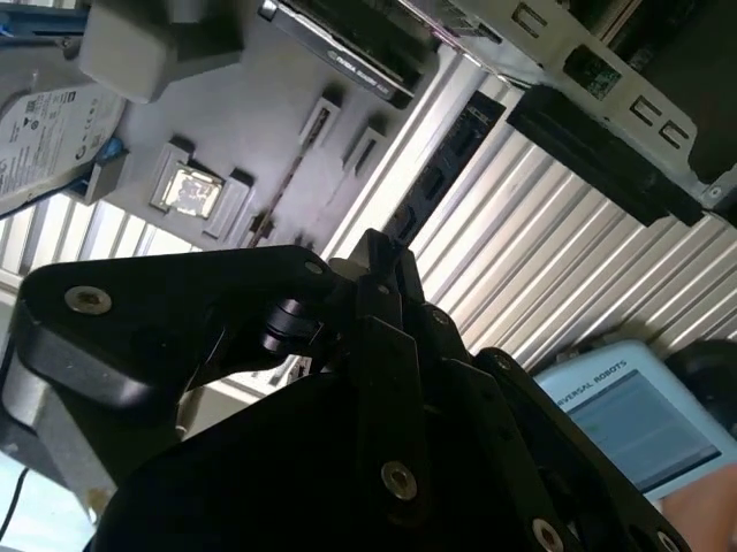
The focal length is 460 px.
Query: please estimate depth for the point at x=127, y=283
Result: Somewhere near 8.0 cm.
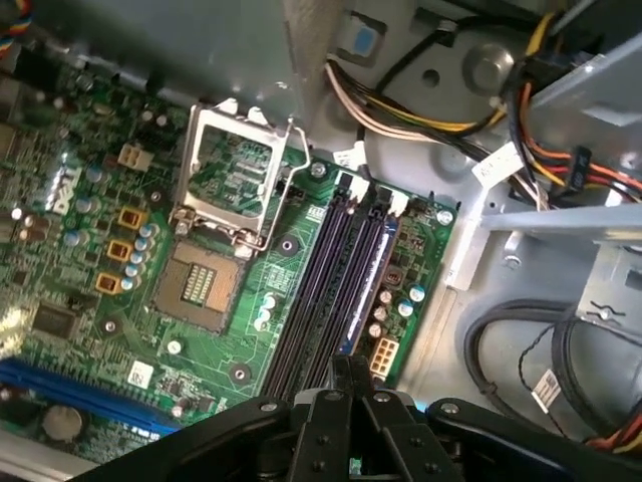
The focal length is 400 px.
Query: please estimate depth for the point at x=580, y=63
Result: Somewhere near 14.3 cm.
